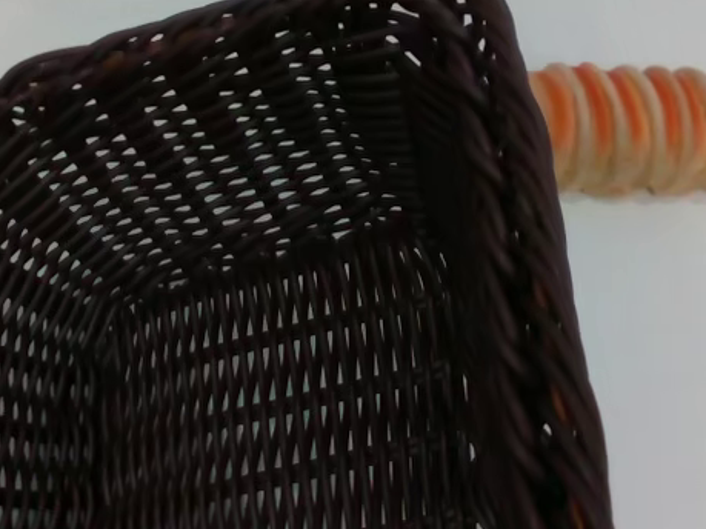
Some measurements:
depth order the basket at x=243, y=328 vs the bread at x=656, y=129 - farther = bread
